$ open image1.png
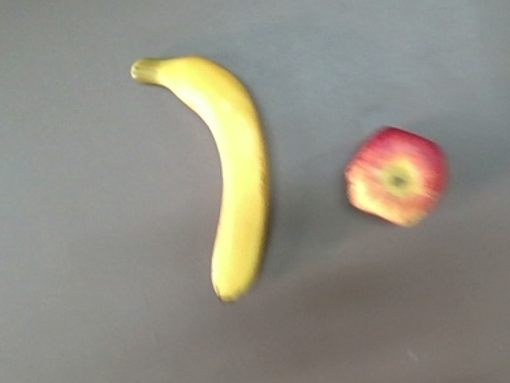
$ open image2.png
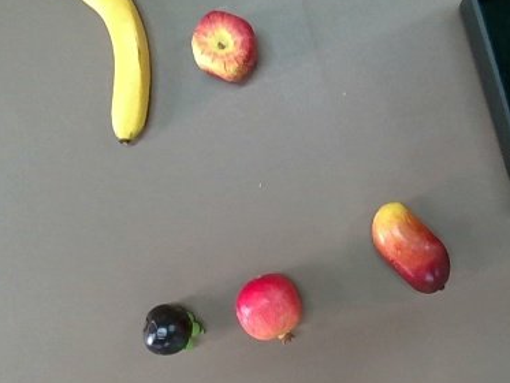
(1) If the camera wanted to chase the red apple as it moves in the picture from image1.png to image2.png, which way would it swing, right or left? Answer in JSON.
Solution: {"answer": "left"}
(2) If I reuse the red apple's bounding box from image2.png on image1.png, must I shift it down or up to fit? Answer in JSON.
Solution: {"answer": "down"}
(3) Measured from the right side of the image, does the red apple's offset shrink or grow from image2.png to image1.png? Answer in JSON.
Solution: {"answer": "shrink"}
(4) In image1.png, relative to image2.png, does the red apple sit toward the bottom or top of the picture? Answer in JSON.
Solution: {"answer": "bottom"}
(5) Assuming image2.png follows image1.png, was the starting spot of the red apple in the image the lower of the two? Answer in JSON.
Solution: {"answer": "yes"}
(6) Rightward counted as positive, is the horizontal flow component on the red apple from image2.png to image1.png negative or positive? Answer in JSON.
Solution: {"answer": "positive"}
